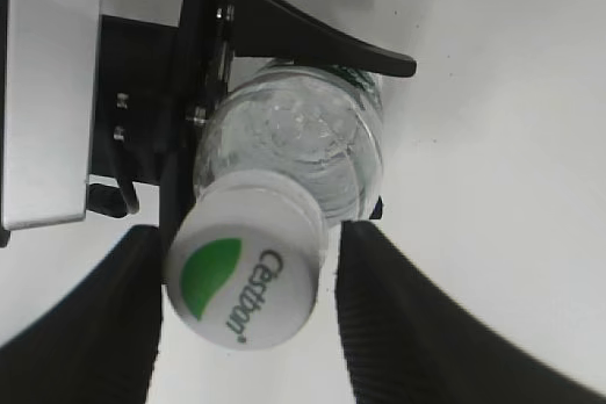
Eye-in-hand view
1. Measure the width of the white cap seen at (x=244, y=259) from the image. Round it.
Roughly 3 cm.
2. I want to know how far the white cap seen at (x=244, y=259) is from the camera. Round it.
Roughly 10 cm.
